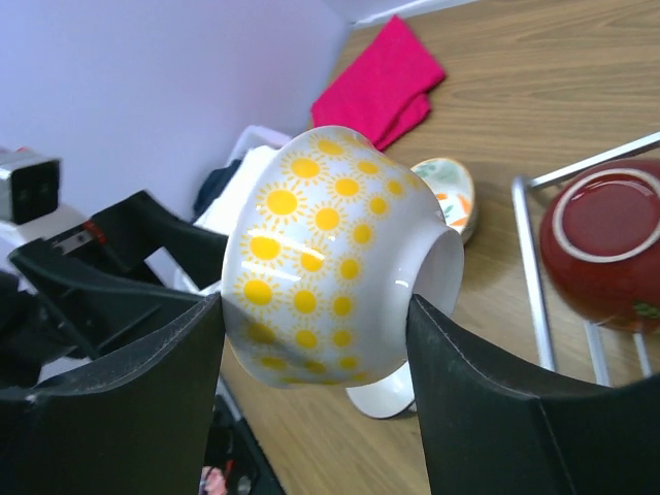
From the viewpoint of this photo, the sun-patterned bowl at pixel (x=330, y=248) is 13 cm away.
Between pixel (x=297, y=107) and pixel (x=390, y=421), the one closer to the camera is pixel (x=390, y=421).
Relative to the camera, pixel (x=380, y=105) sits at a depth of 60 cm.
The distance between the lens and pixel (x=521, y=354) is 36 cm.
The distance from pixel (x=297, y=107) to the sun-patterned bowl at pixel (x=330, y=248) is 78 cm.
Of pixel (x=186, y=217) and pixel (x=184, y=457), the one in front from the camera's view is pixel (x=184, y=457).
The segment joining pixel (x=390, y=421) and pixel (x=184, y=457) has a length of 37 cm.
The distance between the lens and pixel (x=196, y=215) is 79 cm.
